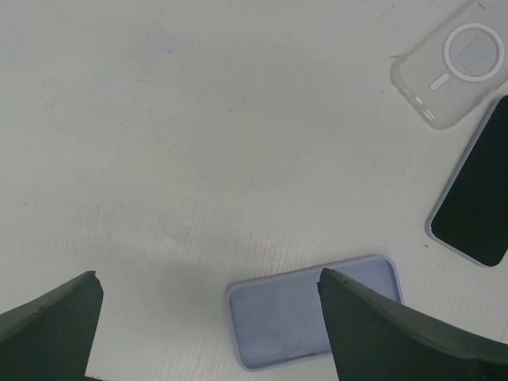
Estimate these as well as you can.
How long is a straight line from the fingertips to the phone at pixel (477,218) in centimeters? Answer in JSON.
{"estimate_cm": 29.9}
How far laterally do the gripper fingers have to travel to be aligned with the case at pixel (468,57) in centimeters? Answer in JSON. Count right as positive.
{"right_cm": 23.6}
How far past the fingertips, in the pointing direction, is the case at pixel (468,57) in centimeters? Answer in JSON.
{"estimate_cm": 26.3}
